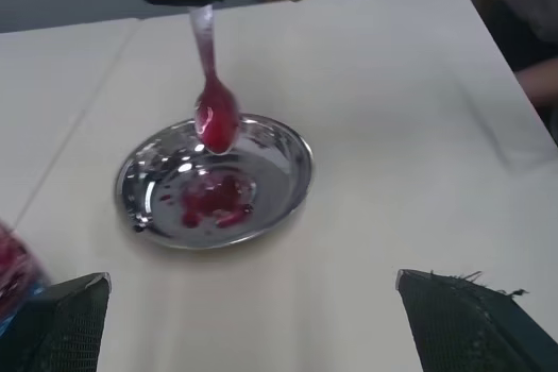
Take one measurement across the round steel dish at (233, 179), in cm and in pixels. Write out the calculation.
True span ~ 13.2 cm
Opposite edges: (116, 192), (311, 172)
Span in the image = sqrt((311 - 116)**2 + (192 - 172)**2) = 196 px
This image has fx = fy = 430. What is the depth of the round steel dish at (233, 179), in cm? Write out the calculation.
Depth = focal length * true span / span in the image = 430 * 13.2 / 196 = 29.0 cm
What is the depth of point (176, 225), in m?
0.291
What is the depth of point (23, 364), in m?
0.062
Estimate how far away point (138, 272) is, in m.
0.273
